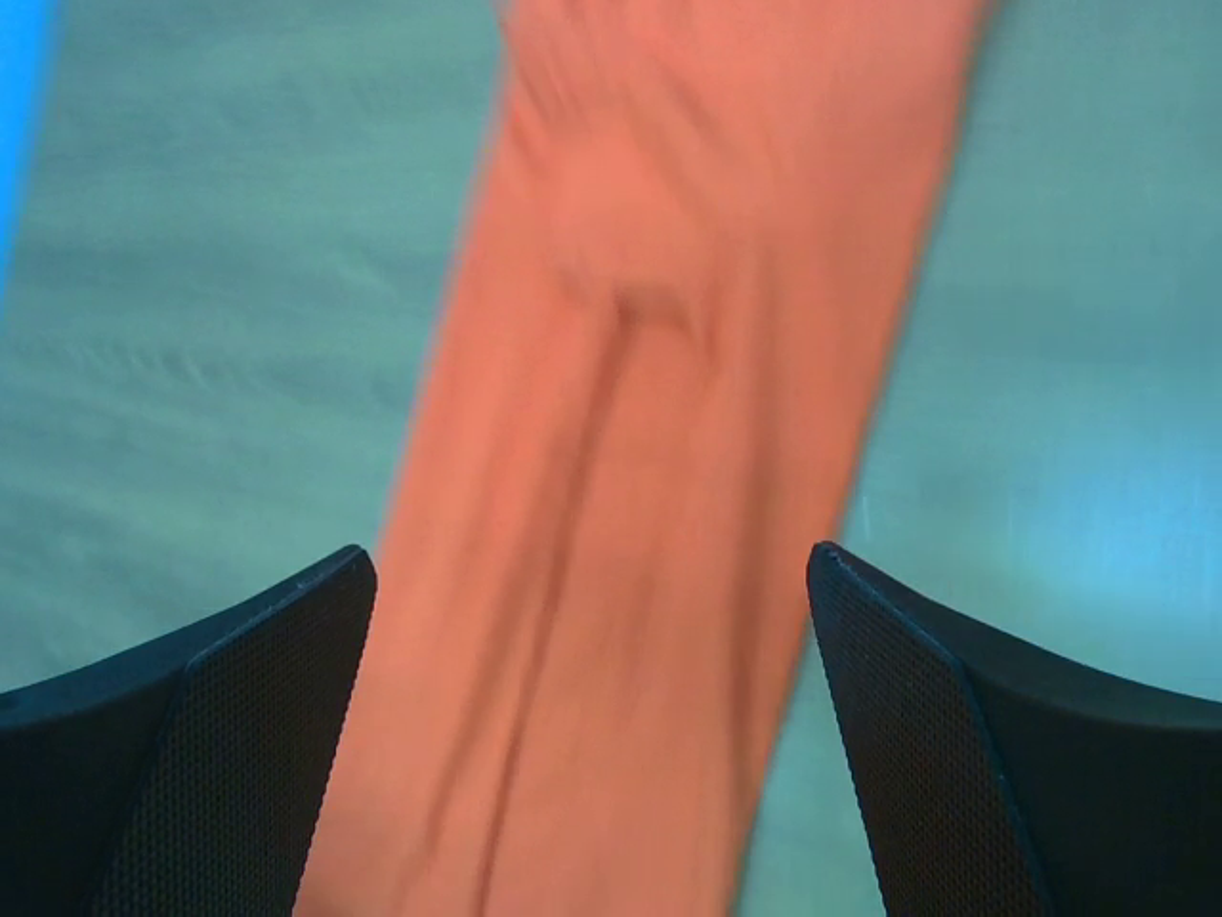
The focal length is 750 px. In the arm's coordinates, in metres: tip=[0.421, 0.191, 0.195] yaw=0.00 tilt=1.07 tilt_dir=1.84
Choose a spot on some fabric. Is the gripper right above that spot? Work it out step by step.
Fabric: pixel (707, 199)
Where the gripper would land: (788, 561)
Gap right in the picture ≈ -0.028 m
Gap up in the picture ≈ 0.158 m
Picture right, in the arm's axes = (cos(yaw), sin(yaw)) = (cos(0.00), sin(0.00)) = (1.000, 0.000)
Picture up, in the arm's axes = (-sin(yaw), cos(yaw)) = (0.000, 1.000)
Move = gap right × picture right + gap up × picture up = -0.028 × (1.000, 0.000) + 0.158 × (0.000, 1.000) = (-0.028, 0.158) m
New position = tip + move = (0.421, 0.191) + (-0.028, 0.158) = (0.393, 0.349) m
Distance to move = √((-0.028)² + 0.158²) = 0.160 m
Lined up (within 0.02 m)? 0.160 ≥ 0.02, so no
